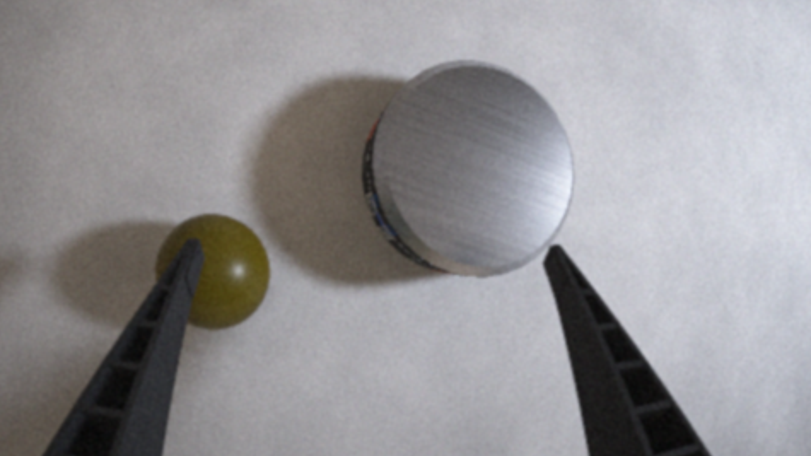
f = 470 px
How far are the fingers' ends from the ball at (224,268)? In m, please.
0.051 m
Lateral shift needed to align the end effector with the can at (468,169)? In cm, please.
3.5 cm right
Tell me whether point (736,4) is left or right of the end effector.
right
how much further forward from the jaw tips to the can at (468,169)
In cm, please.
4.3 cm
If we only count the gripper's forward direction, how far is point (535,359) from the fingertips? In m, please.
0.011 m
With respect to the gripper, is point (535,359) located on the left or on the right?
right
